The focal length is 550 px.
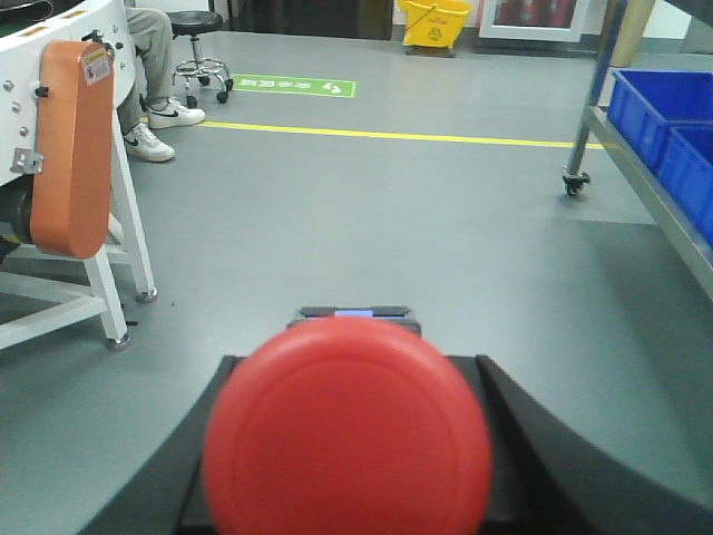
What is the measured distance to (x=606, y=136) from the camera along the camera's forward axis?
190.6 centimetres

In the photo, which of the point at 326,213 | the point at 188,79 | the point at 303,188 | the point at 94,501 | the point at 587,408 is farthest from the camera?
the point at 188,79

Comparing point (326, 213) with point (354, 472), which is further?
point (326, 213)

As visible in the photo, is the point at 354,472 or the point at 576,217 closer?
the point at 354,472

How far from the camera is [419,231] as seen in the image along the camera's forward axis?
6.726 feet

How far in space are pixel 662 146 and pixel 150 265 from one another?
5.317 feet

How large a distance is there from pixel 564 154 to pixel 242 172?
1.507 metres

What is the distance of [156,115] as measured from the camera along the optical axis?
2.668m

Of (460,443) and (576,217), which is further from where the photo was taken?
(576,217)

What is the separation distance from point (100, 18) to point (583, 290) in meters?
1.573

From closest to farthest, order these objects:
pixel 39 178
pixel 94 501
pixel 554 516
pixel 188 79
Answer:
pixel 554 516
pixel 39 178
pixel 94 501
pixel 188 79

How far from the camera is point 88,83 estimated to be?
3.598ft

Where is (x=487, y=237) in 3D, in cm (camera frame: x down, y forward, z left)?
(-4.5, 203.0, -49.0)

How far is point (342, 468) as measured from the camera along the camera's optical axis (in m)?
0.075

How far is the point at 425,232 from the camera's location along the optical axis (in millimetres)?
2051

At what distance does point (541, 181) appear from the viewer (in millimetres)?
2407

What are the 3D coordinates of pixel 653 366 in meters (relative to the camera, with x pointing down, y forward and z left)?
(0.321, 1.535, -0.826)

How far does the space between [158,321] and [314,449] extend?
166.1 centimetres

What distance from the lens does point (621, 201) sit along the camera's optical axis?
2285 mm

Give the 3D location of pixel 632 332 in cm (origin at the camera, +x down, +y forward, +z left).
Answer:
(24.5, 164.6, -82.4)

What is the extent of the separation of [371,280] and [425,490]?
1733 millimetres

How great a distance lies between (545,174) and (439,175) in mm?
475

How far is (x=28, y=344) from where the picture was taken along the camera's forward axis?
154.1 centimetres
